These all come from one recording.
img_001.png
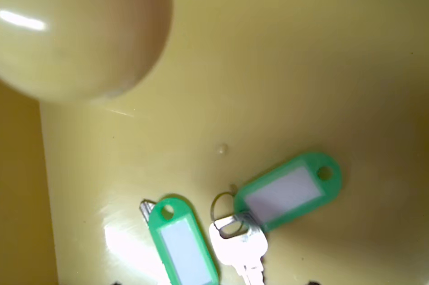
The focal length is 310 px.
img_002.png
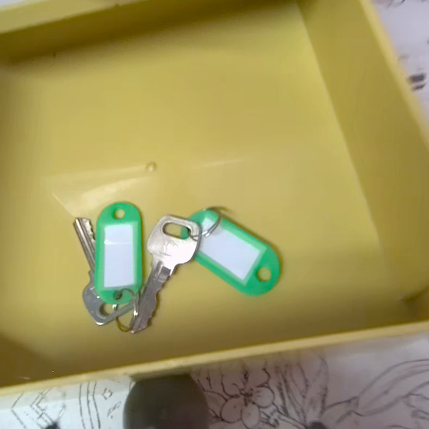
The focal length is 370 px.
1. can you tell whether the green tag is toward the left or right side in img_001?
right
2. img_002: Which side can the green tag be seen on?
left
